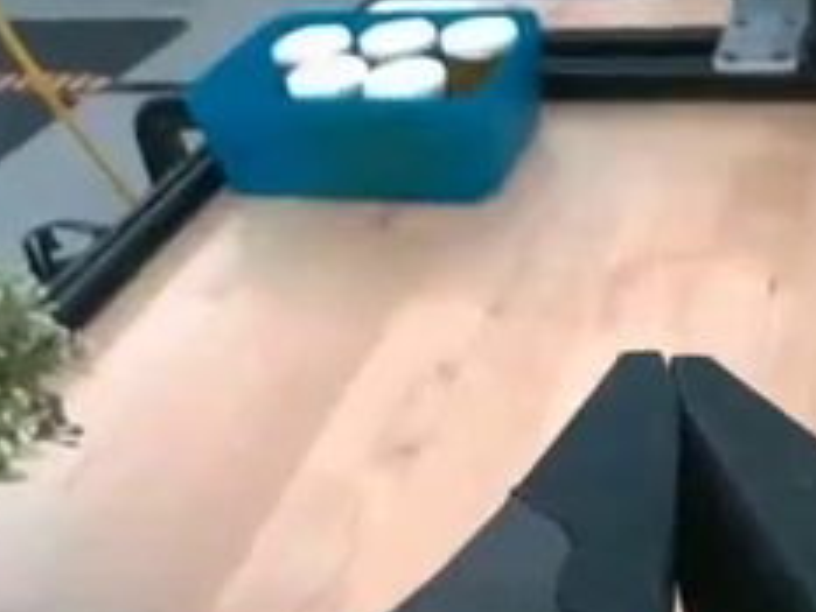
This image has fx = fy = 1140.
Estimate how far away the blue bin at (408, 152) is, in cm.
64.1
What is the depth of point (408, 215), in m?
0.622
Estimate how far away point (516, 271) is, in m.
0.562
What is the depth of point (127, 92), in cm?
294.3
